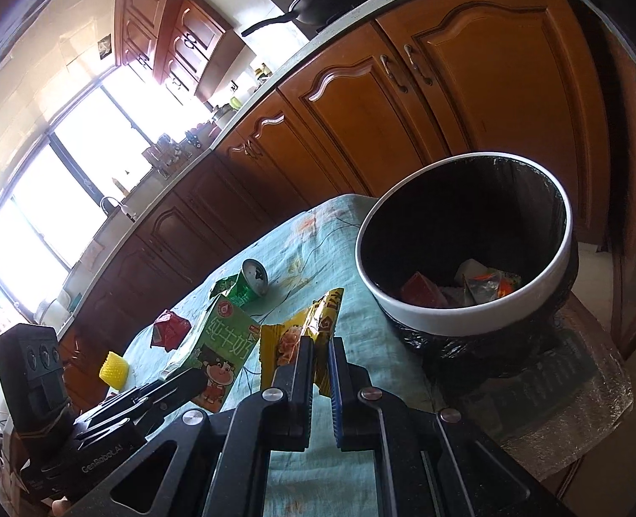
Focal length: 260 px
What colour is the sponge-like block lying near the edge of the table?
Yellow
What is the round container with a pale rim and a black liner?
It is a trash bin lined with a black plastic bag.
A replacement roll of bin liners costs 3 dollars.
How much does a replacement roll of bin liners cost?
3 dollars
In three-dimensional space, how far apart are the spot at (279, 71) and the bin near (472, 311)?
0.852 meters or so.
distance from camera to the spot at (261, 346)?
It's 0.137 meters away.
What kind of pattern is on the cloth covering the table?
The cloth has a faded floral pattern.
